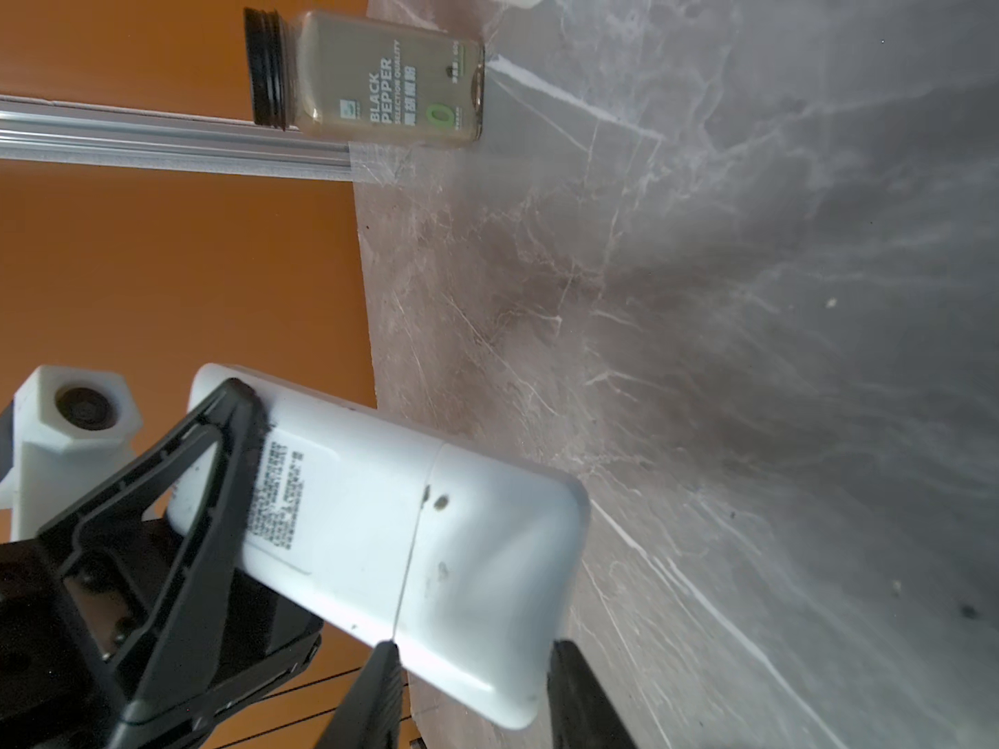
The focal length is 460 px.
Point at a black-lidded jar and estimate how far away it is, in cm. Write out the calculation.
Location: (348, 78)
Opposite edges: (249, 68), (482, 88)
Size in pixels = √((482 − 249)² + (88 − 68)²) = 234 px
Actual size ≈ 10.5 cm
Distance = focal length × actual size ÷ size in pixels = 460 × 10.5 ÷ 234 = 20.6 cm
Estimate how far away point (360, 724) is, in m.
0.07
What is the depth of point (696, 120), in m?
0.12
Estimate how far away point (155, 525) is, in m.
0.15
